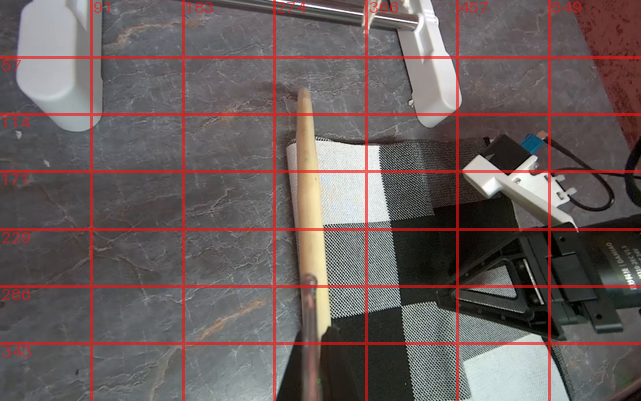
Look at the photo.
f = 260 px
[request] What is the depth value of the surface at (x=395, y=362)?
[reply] 0.253 metres
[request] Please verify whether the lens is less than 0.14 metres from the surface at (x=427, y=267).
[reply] no
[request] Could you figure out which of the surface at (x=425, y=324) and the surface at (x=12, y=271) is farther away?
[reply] the surface at (x=425, y=324)
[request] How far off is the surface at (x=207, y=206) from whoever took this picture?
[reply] 0.231 metres
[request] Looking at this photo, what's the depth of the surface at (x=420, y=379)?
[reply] 0.257 metres
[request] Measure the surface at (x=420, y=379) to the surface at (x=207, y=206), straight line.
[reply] 0.249 metres
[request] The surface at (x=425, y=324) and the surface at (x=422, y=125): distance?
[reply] 0.221 metres
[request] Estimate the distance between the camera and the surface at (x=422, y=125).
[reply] 0.341 metres
